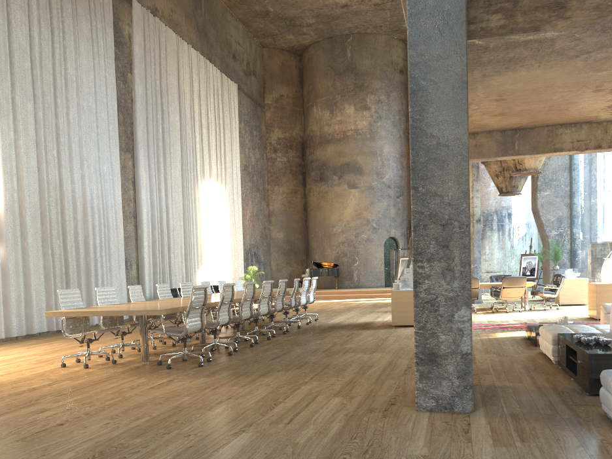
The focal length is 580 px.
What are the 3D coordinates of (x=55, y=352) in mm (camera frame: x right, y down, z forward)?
(-3996, 1955, 9043)

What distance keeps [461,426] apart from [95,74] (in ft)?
43.2

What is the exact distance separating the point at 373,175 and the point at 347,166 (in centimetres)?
120

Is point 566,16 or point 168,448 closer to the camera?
point 168,448

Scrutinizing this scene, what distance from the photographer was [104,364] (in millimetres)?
7590

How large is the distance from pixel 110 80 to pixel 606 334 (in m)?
13.1

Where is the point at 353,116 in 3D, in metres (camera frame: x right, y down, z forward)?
(2.10, -4.94, 26.43)

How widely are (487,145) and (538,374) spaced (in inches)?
274

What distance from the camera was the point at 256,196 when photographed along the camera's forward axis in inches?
1015

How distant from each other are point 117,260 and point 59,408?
396 inches

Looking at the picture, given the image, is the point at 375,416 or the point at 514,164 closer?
the point at 375,416

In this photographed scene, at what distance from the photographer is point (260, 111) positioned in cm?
2702

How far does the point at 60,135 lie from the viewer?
13.0m

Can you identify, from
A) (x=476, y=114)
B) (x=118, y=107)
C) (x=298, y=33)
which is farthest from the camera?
(x=298, y=33)

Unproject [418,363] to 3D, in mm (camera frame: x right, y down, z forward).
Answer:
(898, 1065, 4479)

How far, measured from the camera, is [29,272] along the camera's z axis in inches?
455

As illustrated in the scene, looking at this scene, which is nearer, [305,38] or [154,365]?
[154,365]

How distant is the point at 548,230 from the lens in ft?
57.4

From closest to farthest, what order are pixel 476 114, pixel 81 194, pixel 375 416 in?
pixel 375 416 < pixel 476 114 < pixel 81 194

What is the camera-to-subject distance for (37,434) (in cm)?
416

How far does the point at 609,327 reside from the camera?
664cm

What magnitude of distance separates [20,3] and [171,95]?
6246mm

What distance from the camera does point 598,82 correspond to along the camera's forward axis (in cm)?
897
